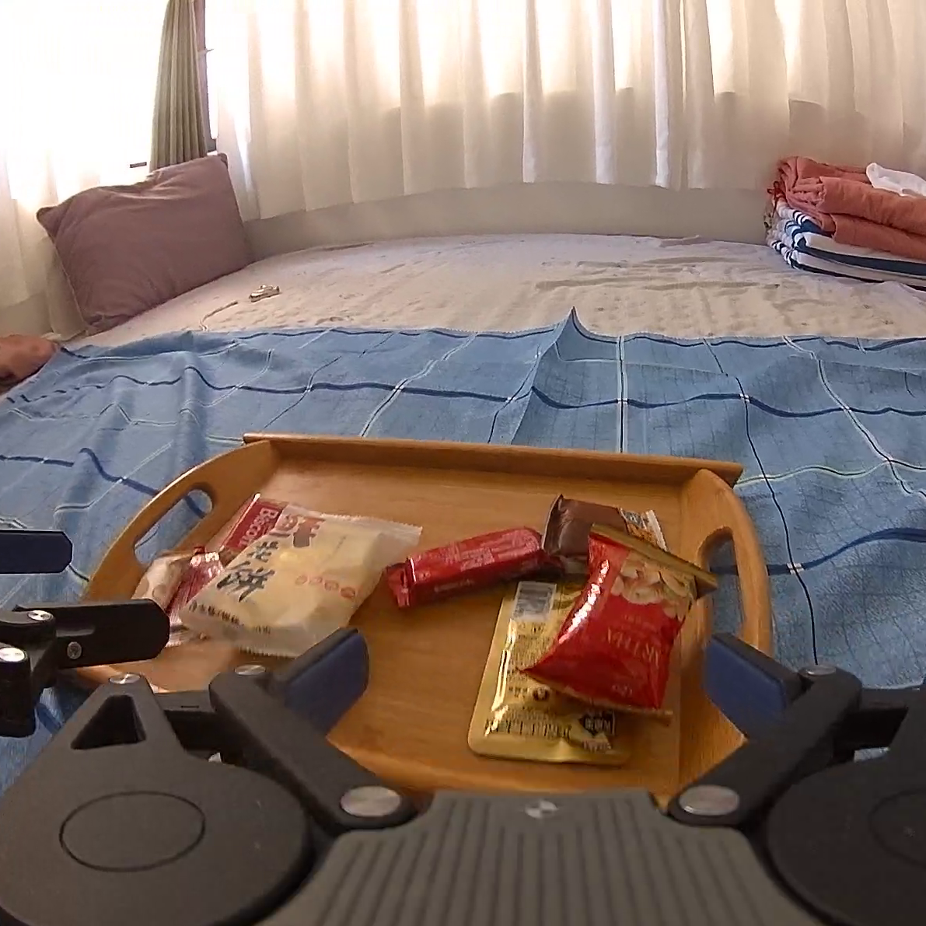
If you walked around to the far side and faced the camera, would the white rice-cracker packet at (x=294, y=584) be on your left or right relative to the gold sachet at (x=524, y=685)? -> right
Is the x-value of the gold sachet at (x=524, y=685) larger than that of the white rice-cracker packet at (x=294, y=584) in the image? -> yes
